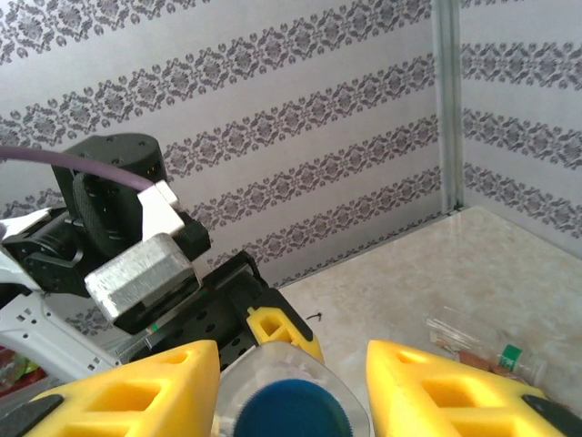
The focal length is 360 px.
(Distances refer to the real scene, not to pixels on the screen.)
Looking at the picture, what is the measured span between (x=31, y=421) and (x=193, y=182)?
68.7 centimetres

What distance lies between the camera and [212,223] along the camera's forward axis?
2.521 ft

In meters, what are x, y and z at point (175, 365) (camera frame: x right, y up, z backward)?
(-0.025, -0.031, -0.076)

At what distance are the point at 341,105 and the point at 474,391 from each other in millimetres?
734

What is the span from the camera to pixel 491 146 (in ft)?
2.506

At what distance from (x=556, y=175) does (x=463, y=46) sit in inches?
12.45

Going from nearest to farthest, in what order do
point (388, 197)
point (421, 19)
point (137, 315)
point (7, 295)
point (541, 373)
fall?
point (137, 315), point (7, 295), point (541, 373), point (421, 19), point (388, 197)

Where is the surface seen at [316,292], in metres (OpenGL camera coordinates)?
(0.056, -0.152, -0.774)

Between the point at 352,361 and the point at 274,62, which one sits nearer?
the point at 352,361

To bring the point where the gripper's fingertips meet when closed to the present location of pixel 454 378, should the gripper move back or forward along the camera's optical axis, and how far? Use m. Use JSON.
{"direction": "back", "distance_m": 0.023}

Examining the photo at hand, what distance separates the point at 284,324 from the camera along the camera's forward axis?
198mm

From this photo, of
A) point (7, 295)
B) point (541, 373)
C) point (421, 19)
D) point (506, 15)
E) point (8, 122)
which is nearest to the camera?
point (7, 295)

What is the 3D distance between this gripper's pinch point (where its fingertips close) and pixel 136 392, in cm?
3.9

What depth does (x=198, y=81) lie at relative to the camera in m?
0.640

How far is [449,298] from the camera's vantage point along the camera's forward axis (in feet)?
2.185

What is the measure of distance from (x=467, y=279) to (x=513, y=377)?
0.243 m

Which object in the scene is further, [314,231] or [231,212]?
[314,231]

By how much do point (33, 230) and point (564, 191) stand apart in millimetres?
797

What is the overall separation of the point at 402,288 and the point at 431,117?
403 mm

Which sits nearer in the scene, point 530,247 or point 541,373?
point 541,373

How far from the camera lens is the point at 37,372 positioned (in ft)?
2.062

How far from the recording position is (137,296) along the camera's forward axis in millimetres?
153

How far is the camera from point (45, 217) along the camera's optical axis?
0.317 m

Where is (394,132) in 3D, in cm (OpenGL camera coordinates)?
(23.4, 20.4, -81.3)

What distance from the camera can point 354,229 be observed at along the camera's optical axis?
897 mm

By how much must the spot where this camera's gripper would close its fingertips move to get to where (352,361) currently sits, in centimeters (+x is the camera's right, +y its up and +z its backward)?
(10.3, -20.2, -51.4)

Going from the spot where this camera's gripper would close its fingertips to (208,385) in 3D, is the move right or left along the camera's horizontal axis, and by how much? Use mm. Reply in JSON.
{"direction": "left", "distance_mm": 20}
